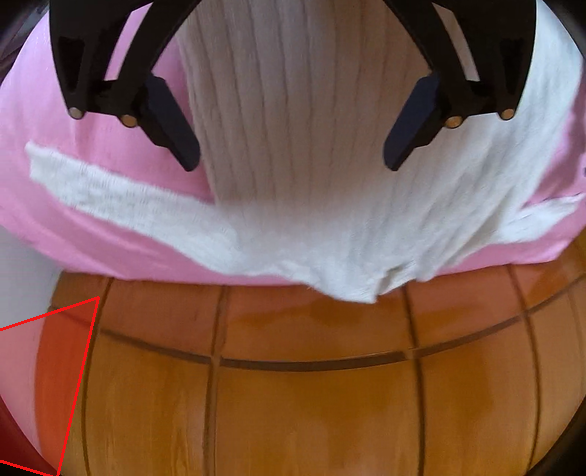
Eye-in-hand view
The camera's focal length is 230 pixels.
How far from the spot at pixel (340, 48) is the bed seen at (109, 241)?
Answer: Roughly 44.5 cm.
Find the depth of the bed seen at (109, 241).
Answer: Its depth is about 31.1 cm.
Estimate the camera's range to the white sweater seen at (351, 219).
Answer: That's 25.5 cm.
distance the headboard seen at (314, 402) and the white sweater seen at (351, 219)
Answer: About 31.0 cm apart.
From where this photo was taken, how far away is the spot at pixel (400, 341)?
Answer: Close to 35.4 cm.
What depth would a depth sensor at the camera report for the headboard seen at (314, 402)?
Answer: 30.3 cm, roughly.
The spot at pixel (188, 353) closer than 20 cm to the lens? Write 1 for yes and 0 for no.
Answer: 0
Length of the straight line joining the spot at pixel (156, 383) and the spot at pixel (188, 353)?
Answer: It comes to 10.0 cm.
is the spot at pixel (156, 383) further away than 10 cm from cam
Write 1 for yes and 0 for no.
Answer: 1
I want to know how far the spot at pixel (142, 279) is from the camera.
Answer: Roughly 46.3 cm.
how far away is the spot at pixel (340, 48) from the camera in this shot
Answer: Roughly 11.3 cm.
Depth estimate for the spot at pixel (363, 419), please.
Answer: Somewhere near 27.2 cm.
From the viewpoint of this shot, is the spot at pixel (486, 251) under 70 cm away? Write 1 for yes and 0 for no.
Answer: 1
